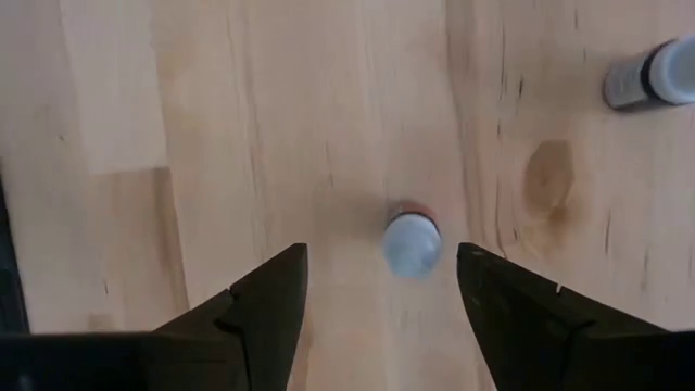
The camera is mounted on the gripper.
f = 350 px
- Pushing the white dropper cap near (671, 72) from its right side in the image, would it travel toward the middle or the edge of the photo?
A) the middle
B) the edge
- A) the middle
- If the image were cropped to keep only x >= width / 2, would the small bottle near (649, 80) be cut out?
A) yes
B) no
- B) no
